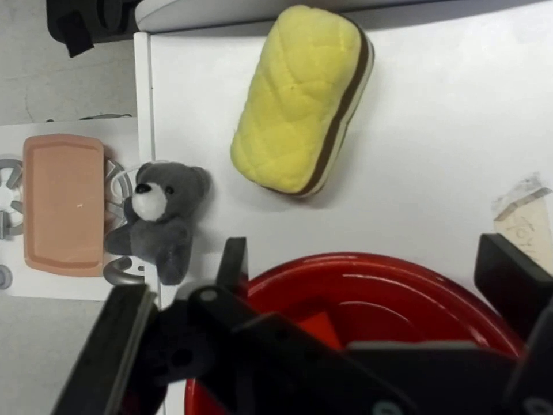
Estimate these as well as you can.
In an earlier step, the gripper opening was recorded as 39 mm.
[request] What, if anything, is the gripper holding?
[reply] The gripper does not appear to be holding anything.
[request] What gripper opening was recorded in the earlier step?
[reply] 39 mm
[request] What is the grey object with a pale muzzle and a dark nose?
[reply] It is a plush bear.
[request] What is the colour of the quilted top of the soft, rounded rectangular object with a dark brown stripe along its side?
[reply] The quilted top is yellow.
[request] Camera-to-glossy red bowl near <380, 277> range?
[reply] about 18.7 cm
